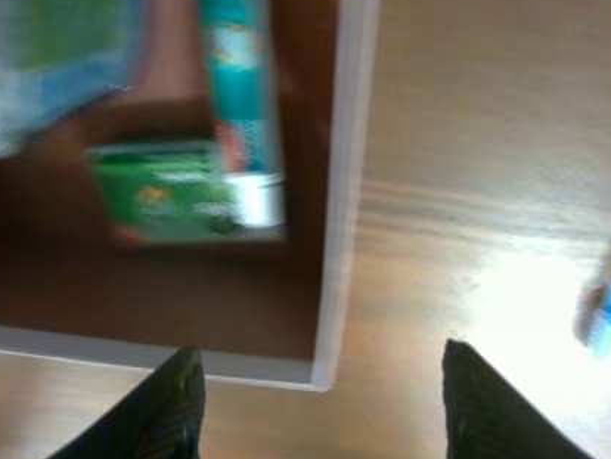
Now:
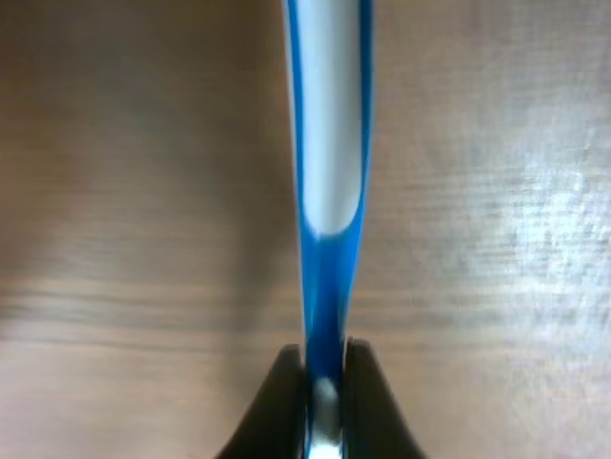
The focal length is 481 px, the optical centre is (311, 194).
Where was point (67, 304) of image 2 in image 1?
[466, 209]
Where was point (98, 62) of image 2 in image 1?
[568, 91]
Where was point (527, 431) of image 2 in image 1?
out of view
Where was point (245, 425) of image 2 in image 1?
on the gripper
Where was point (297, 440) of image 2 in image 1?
on the gripper
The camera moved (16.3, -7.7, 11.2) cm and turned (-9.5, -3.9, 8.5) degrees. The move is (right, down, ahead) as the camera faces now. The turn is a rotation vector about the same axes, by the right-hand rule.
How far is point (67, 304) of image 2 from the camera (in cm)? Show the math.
Same point in image 1: (466, 209)
Lens distortion: small
Without the rotation = (466, 209) rotated by (9.5, 3.9, -8.5) degrees = (500, 102)
Shift in x = 500 − 67 = 433 px
Pixels from centre = 500 − 311 = 189 px
Depth = (focal length × move right − pixels from centre × move ahead) ÷ shift = (481 × 16.3 − 189 × 11.2) ÷ 433 = (7840.3 − 2116.8) ÷ 433 = 5723.5 ÷ 433 = 13.2 cm
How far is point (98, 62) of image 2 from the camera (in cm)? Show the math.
Same point in image 1: (568, 91)
Lens distortion: small
Without the rotation = (568, 91) rotated by (9.5, 3.9, -8.5) degrees = (602, -47)
Shift in x = 602 − 98 = 504 px
Pixels from centre = 602 − 311 = 291 px
Depth = (focal length × move right − pixels from centre × move ahead) ÷ shift = (481 × 16.3 − 291 × 11.2) ÷ 504 = (7840.3 − 3259.2) ÷ 504 = 4581.1 ÷ 504 = 9.1 cm
